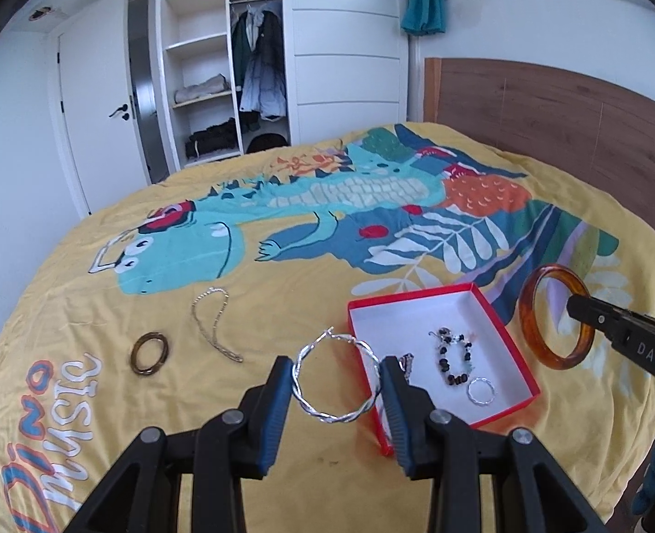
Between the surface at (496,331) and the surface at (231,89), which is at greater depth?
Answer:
The surface at (231,89)
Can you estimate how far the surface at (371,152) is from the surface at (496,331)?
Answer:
89.0 centimetres
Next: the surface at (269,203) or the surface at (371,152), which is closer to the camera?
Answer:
The surface at (269,203)
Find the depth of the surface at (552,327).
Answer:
32.7 centimetres
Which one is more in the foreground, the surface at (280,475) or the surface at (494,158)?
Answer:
The surface at (280,475)
